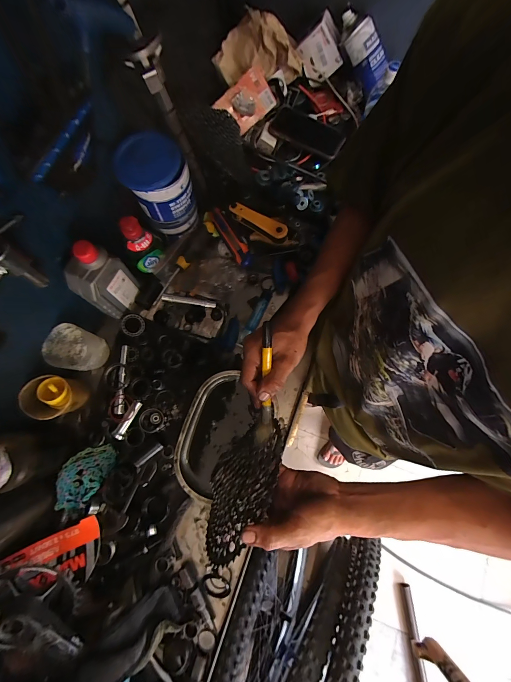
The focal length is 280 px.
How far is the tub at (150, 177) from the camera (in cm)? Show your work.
Endpoints: (128, 136), (195, 224)
Physical size ≈ 19.6 cm
Size in the image = √((195 − 128)² + (224 − 136)²) = 111 px
Depth = focal length × physical size / size in the image = 280 × 19.6 / 111 = 49.4 cm
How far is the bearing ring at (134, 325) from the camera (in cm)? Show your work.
Endpoints: (120, 325), (145, 325)
Physical size ≈ 4.8 cm
Size in the image = 145 − 120 = 25 px
Depth = focal length × physical size / size in the image = 280 × 4.8 / 25 = 53.8 cm
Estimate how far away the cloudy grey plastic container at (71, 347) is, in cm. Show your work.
Endpoints: (41, 349), (109, 349)
Physical size ≈ 12.1 cm
Size in the image = 109 − 41 = 68 px
Depth = focal length × physical size / size in the image = 280 × 12.1 / 68 = 49.8 cm
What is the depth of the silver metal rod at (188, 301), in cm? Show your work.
Endpoints: (161, 296), (216, 304)
Physical size ≈ 11.0 cm
Size in the image = √((216 − 161)² + (304 − 296)²) = 56 px
Depth = focal length × physical size / size in the image = 280 × 11.0 / 56 = 55.0 cm
